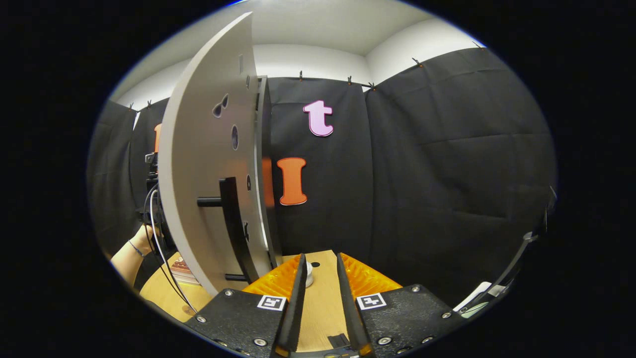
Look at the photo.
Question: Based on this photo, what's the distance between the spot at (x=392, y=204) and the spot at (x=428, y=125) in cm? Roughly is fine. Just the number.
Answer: 53

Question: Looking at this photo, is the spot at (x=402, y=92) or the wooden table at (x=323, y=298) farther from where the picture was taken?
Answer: spot at (x=402, y=92)

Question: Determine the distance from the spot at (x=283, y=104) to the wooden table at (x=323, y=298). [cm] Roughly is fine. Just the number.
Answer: 114

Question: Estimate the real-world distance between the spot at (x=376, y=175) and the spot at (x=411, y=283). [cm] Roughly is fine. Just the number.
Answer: 81

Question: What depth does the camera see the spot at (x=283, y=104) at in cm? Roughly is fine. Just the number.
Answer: 83

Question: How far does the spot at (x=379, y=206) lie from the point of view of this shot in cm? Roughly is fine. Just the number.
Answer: 94

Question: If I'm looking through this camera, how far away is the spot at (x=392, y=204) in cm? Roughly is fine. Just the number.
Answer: 85

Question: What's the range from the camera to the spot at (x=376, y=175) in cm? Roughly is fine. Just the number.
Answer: 95

